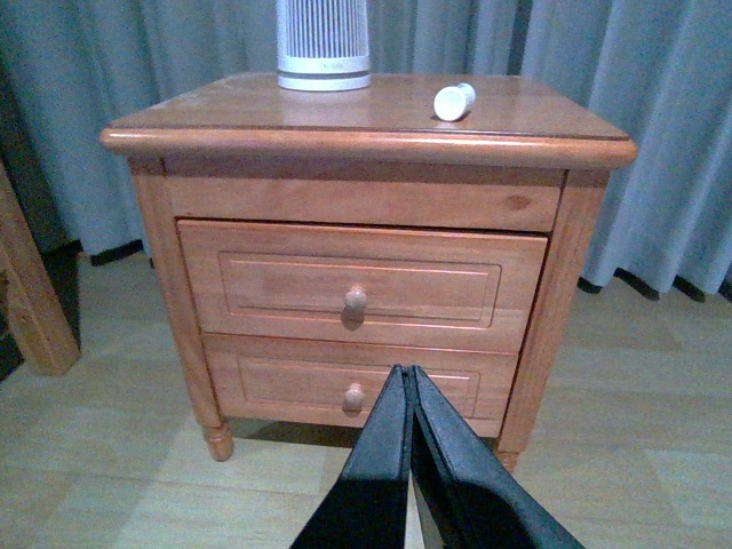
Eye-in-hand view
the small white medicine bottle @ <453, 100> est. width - 3.0 cm
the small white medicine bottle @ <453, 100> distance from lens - 42.6 cm
